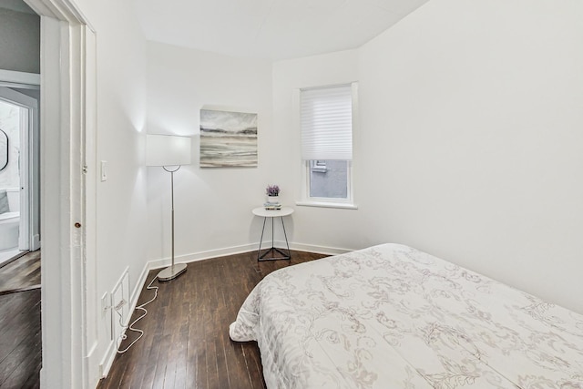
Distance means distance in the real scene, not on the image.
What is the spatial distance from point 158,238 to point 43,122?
2.00 metres

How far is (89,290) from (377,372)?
1347 millimetres

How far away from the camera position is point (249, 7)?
2.22 m

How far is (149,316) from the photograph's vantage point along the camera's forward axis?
193cm

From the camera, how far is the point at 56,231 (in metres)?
1.12

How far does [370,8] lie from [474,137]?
59.1 inches

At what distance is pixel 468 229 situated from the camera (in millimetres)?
1870

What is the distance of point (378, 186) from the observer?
2.75 m

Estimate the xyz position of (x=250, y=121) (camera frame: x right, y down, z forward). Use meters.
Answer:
(-0.54, -0.96, 3.20)

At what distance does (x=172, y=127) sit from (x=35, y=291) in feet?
6.67

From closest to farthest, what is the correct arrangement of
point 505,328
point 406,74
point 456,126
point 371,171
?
point 505,328
point 456,126
point 406,74
point 371,171

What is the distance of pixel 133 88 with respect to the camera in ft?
7.05

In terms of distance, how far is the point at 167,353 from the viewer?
1556 millimetres

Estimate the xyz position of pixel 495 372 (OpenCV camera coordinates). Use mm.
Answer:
(744, 649, 891)

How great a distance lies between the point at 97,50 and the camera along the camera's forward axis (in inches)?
50.6

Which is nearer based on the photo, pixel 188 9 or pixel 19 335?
pixel 19 335

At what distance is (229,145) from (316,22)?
5.47 feet

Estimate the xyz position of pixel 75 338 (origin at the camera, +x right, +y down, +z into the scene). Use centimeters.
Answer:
(-102, 68, 114)

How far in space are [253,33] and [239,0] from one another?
50cm

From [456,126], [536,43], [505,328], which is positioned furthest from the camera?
[456,126]

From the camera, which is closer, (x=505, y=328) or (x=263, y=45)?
(x=505, y=328)

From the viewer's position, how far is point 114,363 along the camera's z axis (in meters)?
1.48

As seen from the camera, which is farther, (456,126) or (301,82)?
(301,82)
